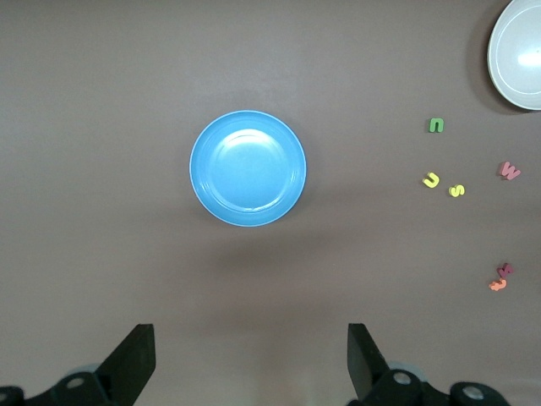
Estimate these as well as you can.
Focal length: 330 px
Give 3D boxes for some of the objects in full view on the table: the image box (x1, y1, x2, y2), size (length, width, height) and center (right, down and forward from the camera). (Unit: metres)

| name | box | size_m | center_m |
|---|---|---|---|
| blue plate | [189, 111, 306, 227] | [0.193, 0.192, 0.020] | [-0.038, -0.058, 0.572] |

